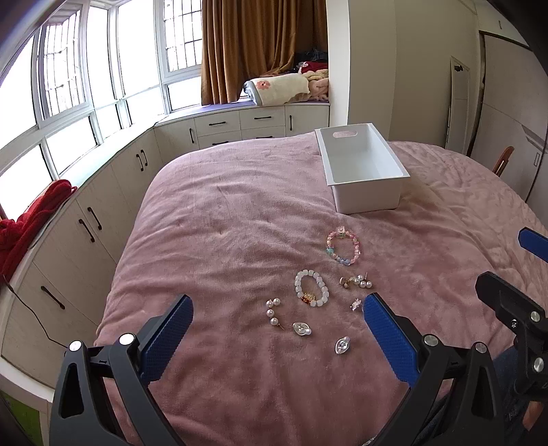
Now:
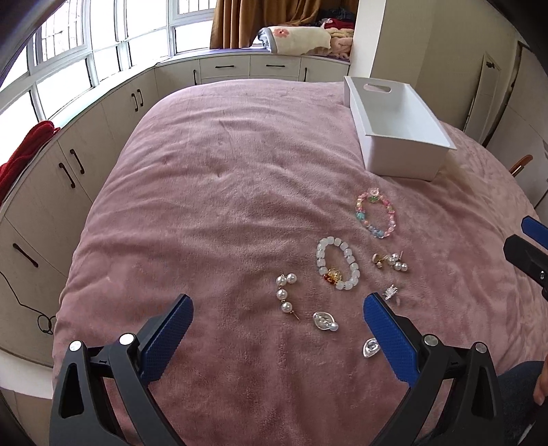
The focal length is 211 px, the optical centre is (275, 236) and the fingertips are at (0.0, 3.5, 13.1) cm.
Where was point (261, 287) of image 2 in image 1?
[255, 309]
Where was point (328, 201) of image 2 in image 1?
[303, 244]
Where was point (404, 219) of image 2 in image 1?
[368, 247]
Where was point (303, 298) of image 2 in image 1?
[286, 314]
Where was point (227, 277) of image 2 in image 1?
[231, 304]
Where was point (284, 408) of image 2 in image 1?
[276, 392]
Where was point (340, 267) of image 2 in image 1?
[313, 291]
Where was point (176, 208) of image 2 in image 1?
[191, 260]
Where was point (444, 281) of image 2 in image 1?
[407, 290]
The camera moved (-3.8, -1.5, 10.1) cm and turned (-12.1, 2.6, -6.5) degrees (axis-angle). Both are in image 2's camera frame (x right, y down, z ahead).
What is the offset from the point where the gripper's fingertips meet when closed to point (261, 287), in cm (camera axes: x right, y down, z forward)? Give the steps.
In image 1: (255, 309)
Lens distortion: too large to triangulate
Estimated depth: about 22.3 cm
Right of the camera = (x - centre x) * depth / focal length = (261 - 275) * 22.3 / 211 = -1.5 cm
Down from the camera = (y - centre y) * depth / focal length = (287 - 236) * 22.3 / 211 = 5.4 cm
From the fingertips = (right, down, depth) - fingertips = (-1.5, 5.4, 22.3) - (0.0, 3.5, 13.1) = (-1.5, 1.9, 9.2) cm
Between the fingers? no
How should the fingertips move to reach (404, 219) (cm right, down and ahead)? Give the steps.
In image 1: (368, 247)
Lens distortion: too large to triangulate
Estimated depth: about 28.8 cm
Right of the camera: about 20.3 cm
Down from the camera: about -2.8 cm
From the fingertips = (right, down, depth) - fingertips = (20.3, -2.8, 28.8) - (0.0, 3.5, 13.1) = (20.3, -6.3, 15.7) cm
Between the fingers? no
